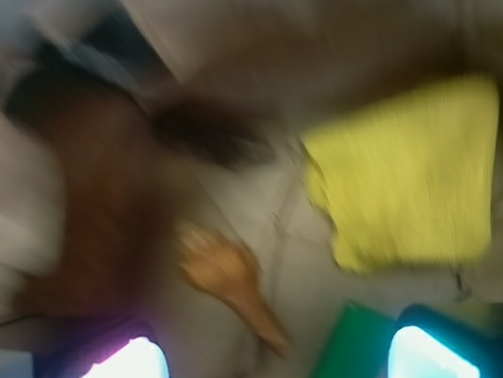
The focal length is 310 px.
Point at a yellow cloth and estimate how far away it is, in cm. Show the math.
Pixel: (415, 174)
Opposite edges: (306, 183), (493, 168)
Span in the image = sqrt((493 - 306)^2 + (183 - 168)^2) = 188 px
True span: about 7.7 cm
Distance from the camera = focal length * true span / span in the image = 310 * 7.7 / 188 = 12.7 cm
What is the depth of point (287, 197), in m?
0.166
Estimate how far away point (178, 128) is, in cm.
16.6
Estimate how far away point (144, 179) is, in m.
0.169
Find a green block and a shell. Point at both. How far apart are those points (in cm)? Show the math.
Green block: at (348, 361), depth: about 16.1 cm
Shell: at (227, 283), depth: about 15.8 cm
Offset in the image plane: about 7.6 cm
Depth offset = 16.1 - 15.8 = 0.3 cm
Total distance = sqrt(offset in the image plane^2 + depth offset^2) = sqrt(7.6^2 + 0.3^2) = 7.6 cm
